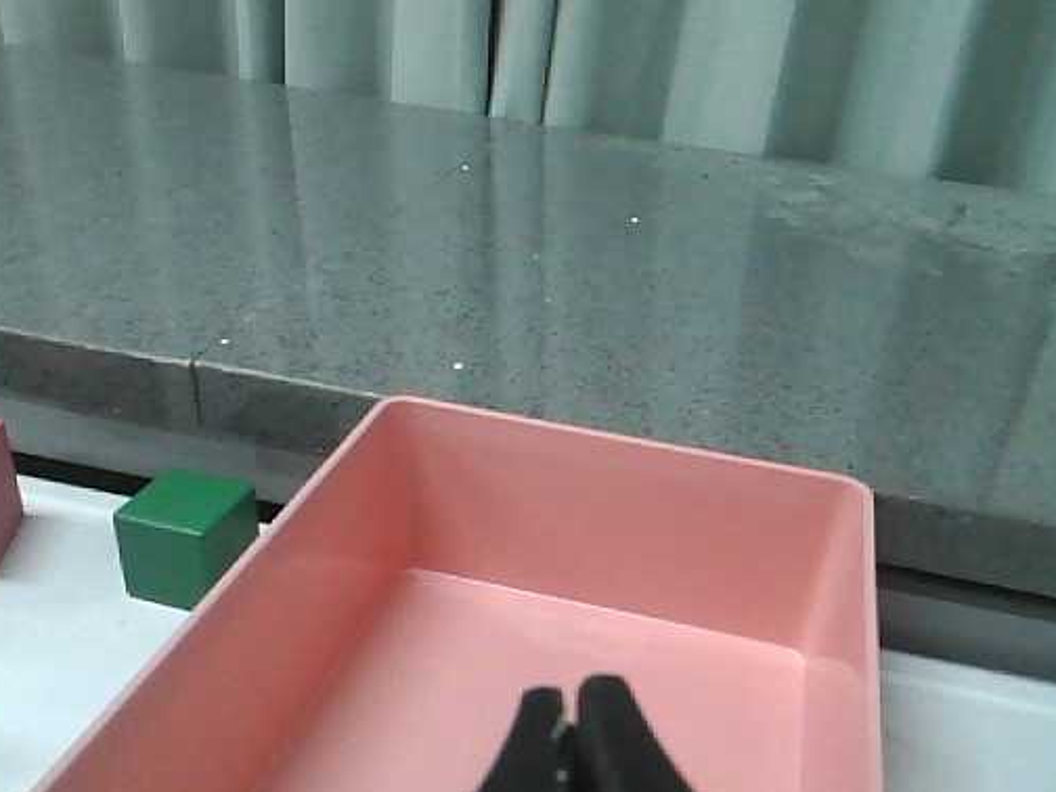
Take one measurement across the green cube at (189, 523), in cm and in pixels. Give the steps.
Real span ≈ 7.3 cm
Endpoints: (126, 586), (233, 480)
Span in the image = √((233 − 126)² + (586 − 480)²) = 151 px
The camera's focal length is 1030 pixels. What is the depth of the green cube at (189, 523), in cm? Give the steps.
Depth = focal length × real span / span in the image = 1030 × 7.3 / 151 = 49.8 cm
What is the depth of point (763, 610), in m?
0.52
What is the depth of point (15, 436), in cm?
59.6
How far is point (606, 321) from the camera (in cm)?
64.1
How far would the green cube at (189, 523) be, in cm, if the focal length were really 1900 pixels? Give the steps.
Depth = focal length × real span / span in the image = 1900 × 7.3 / 151 = 91.9 cm
